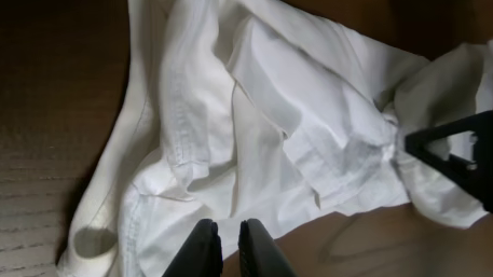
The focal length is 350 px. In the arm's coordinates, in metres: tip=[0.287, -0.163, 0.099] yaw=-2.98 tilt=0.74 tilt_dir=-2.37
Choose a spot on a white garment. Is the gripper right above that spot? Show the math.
White garment: at (276, 102)
Where the gripper would land: (102, 165)
Error right in the picture ≈ 0.082 m
Error up in the picture ≈ 0.033 m
Picture right, in the arm's axes = (cos(yaw), sin(yaw)) = (cos(-2.98), sin(-2.98)) = (-0.987, -0.161)
Picture up, in the arm's axes = (-sin(yaw), cos(yaw)) = (0.161, -0.987)
Move = error right · picture right + error up · picture up = 0.082 · (-0.987, -0.161) + 0.033 · (0.161, -0.987) = (-0.076, -0.046) m
Goal = tip + move = (0.287, -0.163) + (-0.076, -0.046) = (0.211, -0.209) m
Distance to move = √((-0.076)² + (-0.046)²) = 0.089 m
Lined up (within 0.02 m)? 0.089 ≥ 0.02, so no
